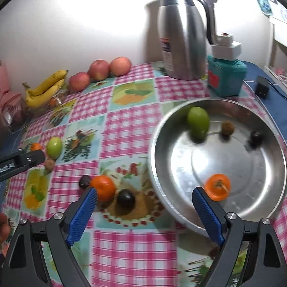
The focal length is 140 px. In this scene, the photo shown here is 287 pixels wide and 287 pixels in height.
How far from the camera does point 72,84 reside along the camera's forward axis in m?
0.390

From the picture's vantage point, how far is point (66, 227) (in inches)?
2.35

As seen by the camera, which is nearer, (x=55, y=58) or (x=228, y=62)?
(x=228, y=62)

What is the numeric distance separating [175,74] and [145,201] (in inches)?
12.63

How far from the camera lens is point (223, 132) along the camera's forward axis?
0.203m

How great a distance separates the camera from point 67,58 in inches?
15.22

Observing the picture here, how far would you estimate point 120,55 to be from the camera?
410 millimetres

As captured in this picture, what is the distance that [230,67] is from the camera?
0.198 metres

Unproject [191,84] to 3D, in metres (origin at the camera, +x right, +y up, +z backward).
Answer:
(0.123, 0.152, -0.309)

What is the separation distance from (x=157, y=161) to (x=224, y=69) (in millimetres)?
227

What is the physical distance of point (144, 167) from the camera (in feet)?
0.694

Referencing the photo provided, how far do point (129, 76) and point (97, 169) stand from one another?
31.4 centimetres

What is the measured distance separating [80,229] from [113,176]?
14.5 cm

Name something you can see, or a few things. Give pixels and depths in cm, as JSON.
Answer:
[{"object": "brown fruit", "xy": [228, 127], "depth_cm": 19.6}, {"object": "steel pan", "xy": [255, 198], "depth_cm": 13.8}, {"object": "green fruit", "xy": [197, 122], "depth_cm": 20.2}, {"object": "dark plum", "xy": [256, 137], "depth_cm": 17.5}]

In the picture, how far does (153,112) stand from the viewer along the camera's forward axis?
10.85 inches

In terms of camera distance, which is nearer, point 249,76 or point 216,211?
point 216,211

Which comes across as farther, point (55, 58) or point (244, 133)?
point (55, 58)

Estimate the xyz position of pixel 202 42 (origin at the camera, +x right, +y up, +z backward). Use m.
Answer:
(0.145, 0.254, -0.243)
